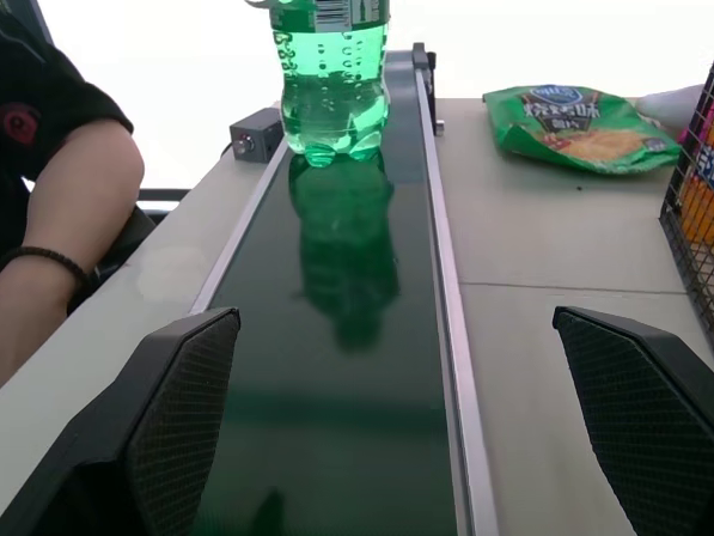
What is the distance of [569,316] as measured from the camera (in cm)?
9.6

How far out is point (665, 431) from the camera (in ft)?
0.220

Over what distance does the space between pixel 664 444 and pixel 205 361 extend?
0.239 ft

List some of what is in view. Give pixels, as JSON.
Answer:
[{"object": "belt", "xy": [342, 384]}]

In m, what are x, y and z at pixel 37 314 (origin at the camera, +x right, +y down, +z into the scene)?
(-0.241, 0.035, 0.350)

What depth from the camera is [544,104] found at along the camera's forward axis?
44.5 cm

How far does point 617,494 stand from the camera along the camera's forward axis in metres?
0.079

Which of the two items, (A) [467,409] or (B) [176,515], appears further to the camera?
(A) [467,409]

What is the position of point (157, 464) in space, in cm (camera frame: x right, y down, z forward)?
(-2.7, 2.6, 6.2)

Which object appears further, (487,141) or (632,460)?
(487,141)

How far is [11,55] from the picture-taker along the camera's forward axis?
1.478 feet

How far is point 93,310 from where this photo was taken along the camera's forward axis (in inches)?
10.88

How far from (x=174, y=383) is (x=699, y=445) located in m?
0.072

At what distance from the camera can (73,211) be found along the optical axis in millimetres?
413

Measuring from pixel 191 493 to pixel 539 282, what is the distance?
24.6cm

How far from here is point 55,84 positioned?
47.7cm

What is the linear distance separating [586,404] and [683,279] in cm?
23.7
